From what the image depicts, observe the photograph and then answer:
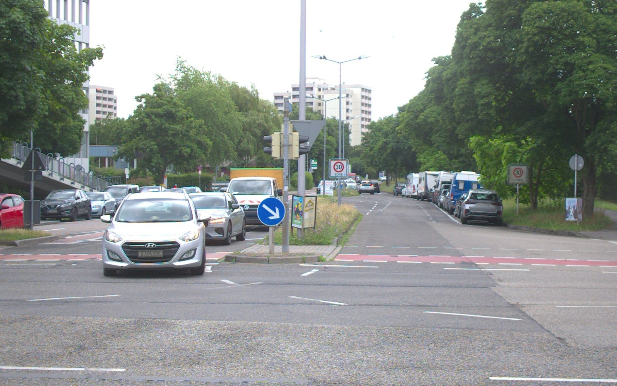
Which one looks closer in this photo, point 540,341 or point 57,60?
point 540,341

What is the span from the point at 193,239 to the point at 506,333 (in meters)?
9.24

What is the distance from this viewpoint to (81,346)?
10.1 meters

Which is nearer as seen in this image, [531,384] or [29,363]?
[531,384]

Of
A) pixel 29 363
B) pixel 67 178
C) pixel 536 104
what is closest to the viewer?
pixel 29 363

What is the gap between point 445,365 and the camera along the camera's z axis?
914 cm

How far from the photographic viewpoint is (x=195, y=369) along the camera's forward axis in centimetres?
880

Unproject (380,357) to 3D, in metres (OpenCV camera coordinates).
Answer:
(0.61, 1.39, 9.57)

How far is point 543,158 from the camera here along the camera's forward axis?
50.1 m

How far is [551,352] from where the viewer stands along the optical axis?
985 centimetres

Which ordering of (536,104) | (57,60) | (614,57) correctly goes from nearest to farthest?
(57,60) < (614,57) < (536,104)

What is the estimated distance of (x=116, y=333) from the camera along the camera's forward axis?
11.0 metres

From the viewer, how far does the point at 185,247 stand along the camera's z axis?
19458 millimetres

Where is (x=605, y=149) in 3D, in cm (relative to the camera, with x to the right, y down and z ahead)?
(1148, -166, 4333)

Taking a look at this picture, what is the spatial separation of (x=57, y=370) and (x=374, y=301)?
6.64 meters

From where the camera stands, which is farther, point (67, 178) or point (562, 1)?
point (67, 178)

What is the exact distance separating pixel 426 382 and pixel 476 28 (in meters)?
38.8

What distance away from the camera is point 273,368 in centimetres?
889

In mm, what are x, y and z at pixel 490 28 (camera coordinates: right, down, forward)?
(7384, -6609, 45362)

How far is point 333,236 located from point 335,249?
3.93m

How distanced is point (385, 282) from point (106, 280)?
14.9ft

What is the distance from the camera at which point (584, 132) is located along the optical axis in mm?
46494

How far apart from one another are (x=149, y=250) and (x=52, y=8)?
13489 mm
